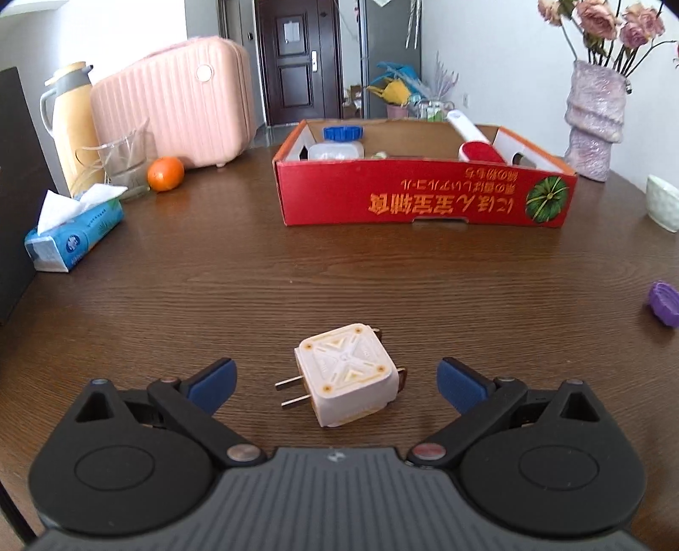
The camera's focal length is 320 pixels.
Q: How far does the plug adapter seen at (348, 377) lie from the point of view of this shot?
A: 6 inches.
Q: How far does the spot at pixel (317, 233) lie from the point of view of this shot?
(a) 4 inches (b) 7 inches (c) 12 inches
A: (c)
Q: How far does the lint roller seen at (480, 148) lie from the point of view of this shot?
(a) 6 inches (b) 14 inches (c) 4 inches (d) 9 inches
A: (b)
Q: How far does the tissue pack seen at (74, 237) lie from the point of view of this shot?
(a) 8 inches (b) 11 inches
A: (b)
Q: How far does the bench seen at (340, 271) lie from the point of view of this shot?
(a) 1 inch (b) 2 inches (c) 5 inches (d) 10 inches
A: (d)
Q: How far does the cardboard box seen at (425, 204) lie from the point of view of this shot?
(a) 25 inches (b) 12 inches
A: (b)
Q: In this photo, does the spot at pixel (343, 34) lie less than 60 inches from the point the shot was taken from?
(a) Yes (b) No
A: (b)
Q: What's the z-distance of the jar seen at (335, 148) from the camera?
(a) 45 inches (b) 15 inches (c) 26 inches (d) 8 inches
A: (b)
